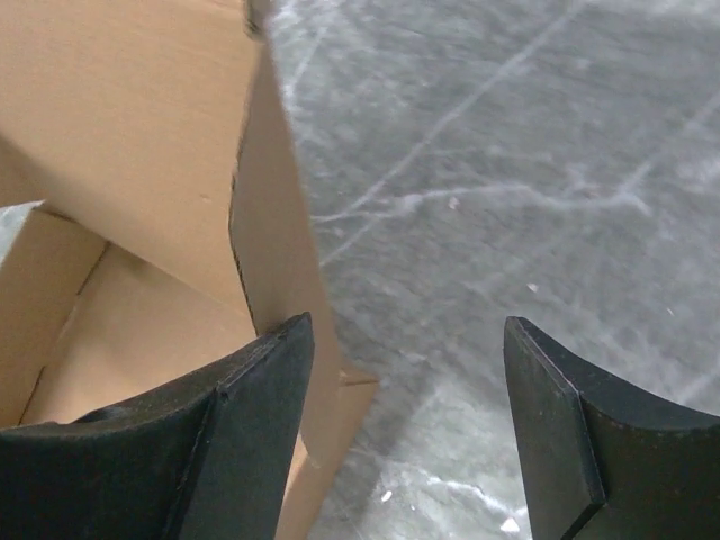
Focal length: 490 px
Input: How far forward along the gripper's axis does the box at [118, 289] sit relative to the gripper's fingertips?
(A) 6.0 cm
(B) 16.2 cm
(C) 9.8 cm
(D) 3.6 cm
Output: (B) 16.2 cm
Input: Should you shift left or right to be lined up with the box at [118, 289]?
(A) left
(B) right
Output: (A) left
